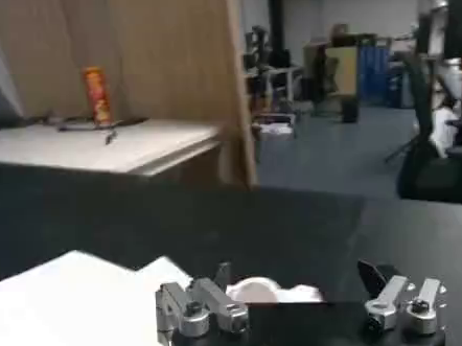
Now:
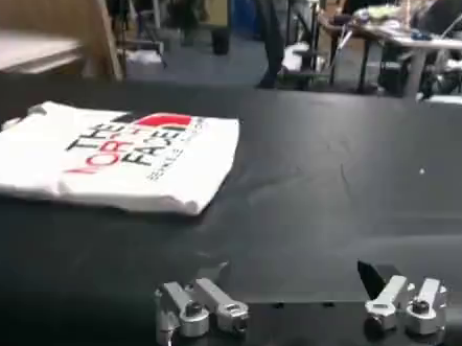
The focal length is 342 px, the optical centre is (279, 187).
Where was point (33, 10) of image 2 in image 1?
[184, 101]
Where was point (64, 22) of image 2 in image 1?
[208, 108]
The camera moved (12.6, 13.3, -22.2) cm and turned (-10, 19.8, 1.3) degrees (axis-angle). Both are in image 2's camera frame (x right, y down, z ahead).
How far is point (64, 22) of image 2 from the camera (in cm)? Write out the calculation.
Same point in image 1: (208, 108)
Lens distortion: small
With the camera's turn undone = (208, 108) rotated by (10, -19.8, -1.3) degrees = (56, 27)
Disparity in x = 56 − 64 = -8 px, too small to triangulate
Depth by eye ≈ 136.6 cm
